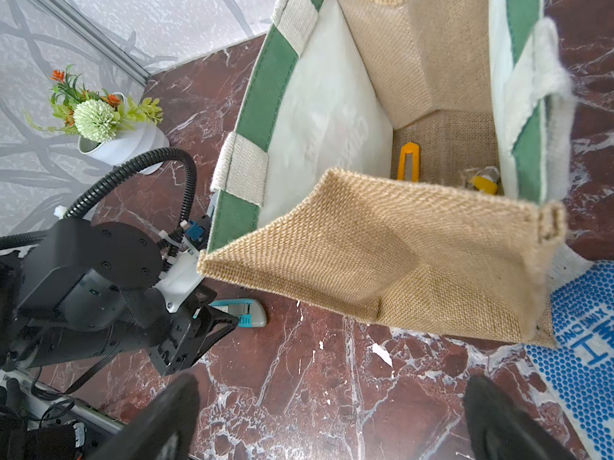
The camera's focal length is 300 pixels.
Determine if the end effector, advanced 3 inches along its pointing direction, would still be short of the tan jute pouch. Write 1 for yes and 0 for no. 1
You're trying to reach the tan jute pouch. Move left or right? The tan jute pouch? right.
